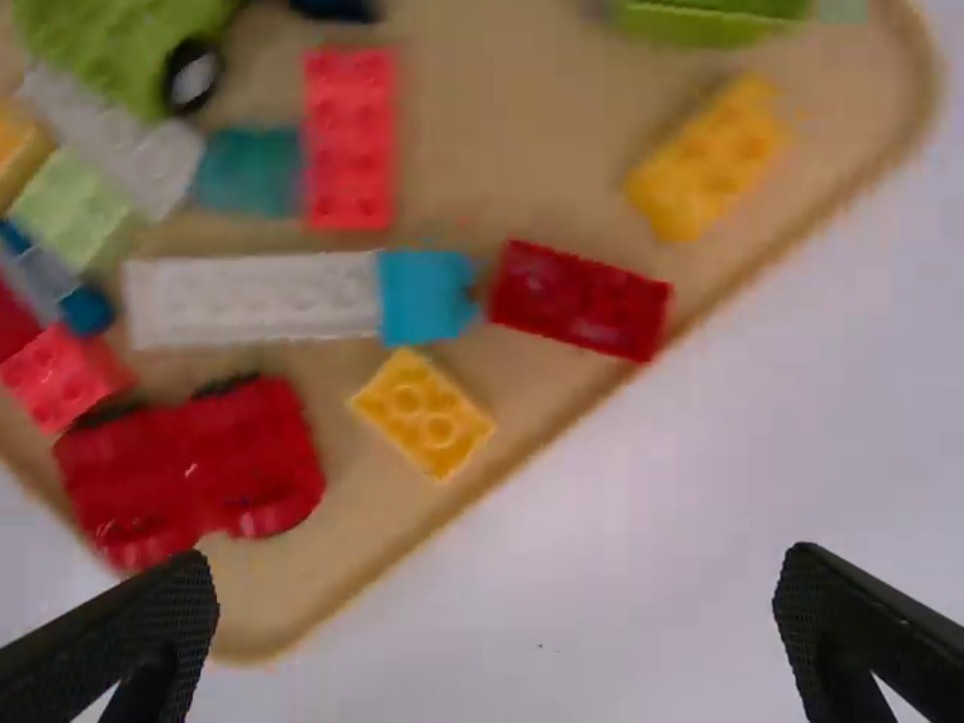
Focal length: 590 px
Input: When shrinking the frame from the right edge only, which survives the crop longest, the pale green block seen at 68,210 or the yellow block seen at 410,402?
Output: the pale green block
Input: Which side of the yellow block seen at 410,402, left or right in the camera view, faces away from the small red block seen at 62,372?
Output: right
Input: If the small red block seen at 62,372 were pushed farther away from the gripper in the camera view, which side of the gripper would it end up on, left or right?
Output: left
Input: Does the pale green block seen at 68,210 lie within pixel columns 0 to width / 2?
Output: yes
